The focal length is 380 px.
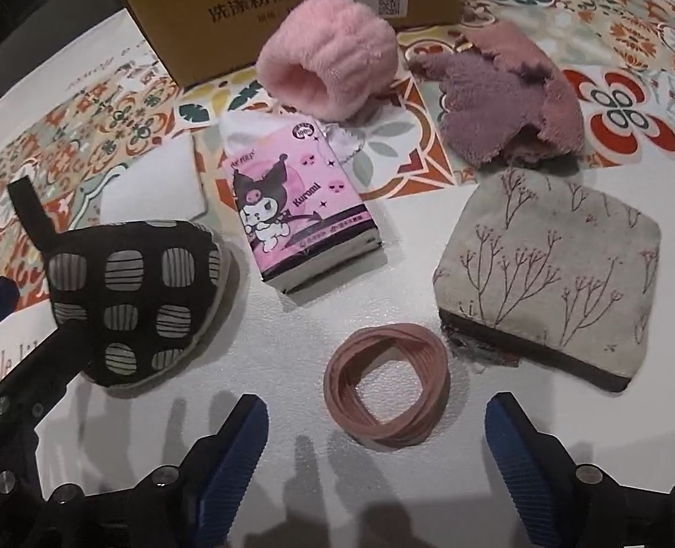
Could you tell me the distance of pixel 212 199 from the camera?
8.27 inches

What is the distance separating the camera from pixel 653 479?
0.104 meters

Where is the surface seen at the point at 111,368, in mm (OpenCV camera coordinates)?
(-108, 42, 153)

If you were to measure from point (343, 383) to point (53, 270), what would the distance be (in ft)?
0.402

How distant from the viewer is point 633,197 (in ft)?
0.519

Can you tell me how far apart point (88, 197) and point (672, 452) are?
1.300 ft

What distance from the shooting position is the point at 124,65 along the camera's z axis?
0.338 metres

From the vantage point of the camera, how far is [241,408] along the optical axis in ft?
0.345

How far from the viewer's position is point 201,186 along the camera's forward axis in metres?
0.215

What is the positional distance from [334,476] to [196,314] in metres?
0.091

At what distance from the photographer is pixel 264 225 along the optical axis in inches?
6.25

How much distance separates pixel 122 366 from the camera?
155 millimetres

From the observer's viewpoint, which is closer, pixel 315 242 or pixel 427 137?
pixel 315 242

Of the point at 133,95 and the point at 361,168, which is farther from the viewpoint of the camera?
the point at 133,95

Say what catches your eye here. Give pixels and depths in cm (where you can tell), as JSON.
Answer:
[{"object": "mauve cloth", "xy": [506, 111], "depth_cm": 16.4}, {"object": "grey branch-print pouch", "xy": [549, 274], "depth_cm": 14.1}, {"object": "pink hair band", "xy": [387, 394]}, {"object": "fluffy pink band", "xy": [327, 55]}, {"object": "pink tissue pack", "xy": [297, 209], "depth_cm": 15.8}]

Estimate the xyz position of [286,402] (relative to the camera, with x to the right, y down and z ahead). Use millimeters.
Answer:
(-23, 55, 155)

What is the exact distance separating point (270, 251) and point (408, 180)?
0.081 m

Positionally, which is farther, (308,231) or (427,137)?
(427,137)
